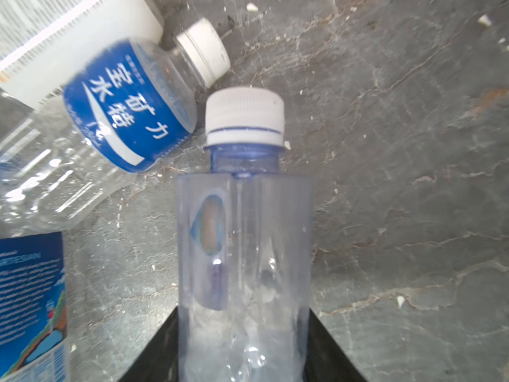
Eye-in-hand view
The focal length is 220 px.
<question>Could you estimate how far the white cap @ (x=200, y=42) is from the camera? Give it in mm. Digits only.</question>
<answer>124</answer>
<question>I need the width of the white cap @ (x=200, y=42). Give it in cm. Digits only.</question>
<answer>2.1</answer>
